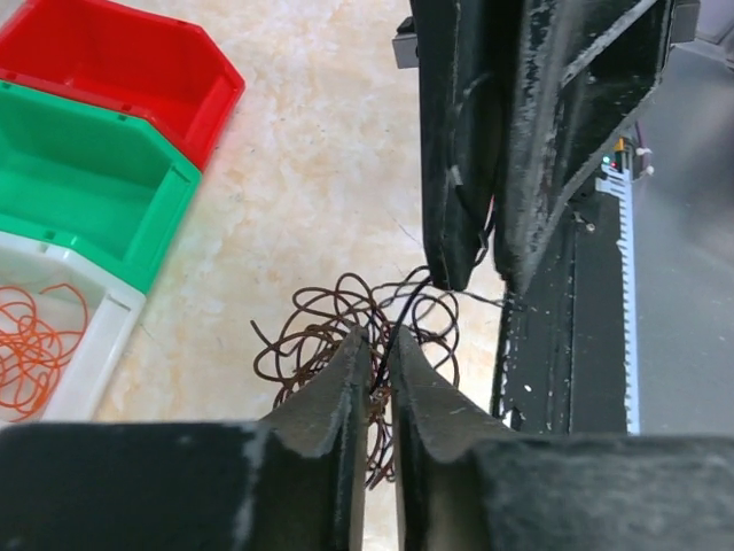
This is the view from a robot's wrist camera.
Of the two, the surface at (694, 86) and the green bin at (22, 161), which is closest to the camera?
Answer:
green bin at (22, 161)
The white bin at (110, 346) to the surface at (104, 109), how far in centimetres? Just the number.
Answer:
18.3
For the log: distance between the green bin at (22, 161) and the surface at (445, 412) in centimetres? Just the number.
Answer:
49.0
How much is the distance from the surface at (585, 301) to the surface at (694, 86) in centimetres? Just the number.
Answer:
42.9
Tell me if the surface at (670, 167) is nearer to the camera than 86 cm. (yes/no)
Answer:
Yes.
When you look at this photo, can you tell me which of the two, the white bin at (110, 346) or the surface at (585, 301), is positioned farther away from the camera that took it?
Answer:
surface at (585, 301)
